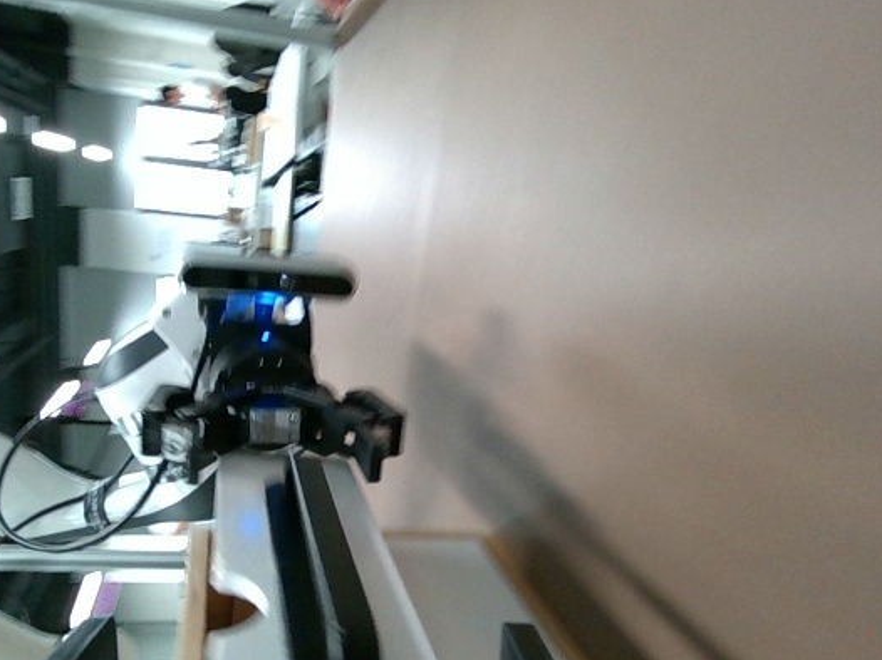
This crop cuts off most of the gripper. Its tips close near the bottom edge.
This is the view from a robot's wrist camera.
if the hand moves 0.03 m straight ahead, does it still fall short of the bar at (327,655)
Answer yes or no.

no

